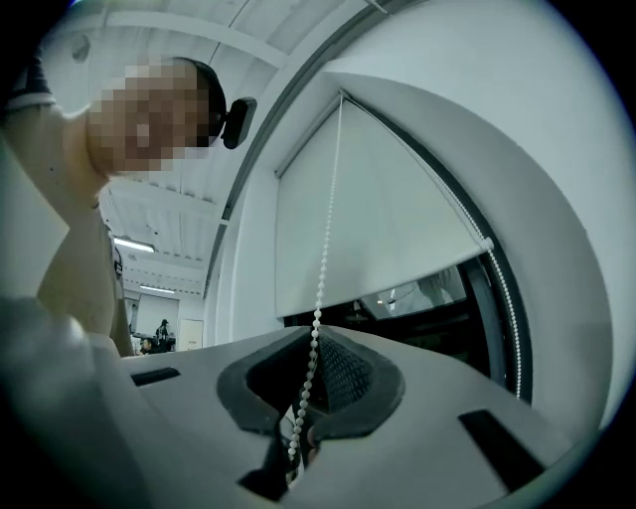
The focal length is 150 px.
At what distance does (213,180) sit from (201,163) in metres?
0.229

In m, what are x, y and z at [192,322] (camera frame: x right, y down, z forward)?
(-4.389, 2.483, 4.179)

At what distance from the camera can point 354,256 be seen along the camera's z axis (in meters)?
0.467

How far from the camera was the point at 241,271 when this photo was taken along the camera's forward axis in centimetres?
65.1

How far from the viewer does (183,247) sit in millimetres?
2294

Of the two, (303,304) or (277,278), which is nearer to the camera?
(303,304)

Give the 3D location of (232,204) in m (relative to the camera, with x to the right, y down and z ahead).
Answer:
(-1.016, -0.587, 1.643)

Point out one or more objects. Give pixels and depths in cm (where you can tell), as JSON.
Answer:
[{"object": "bead chain", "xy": [323, 259]}, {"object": "blind", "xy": [378, 220], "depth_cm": 42.3}]

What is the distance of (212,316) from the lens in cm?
242.2

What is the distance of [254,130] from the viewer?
0.891m

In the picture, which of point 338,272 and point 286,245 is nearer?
point 338,272

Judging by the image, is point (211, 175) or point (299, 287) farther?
point (211, 175)

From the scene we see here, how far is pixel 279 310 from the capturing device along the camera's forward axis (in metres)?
0.682

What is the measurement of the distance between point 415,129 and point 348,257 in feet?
1.412

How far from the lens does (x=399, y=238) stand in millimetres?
364

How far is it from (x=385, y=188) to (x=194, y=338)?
6474 millimetres

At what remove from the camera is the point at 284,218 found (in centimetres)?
88.8

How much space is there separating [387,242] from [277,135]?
3.398 ft
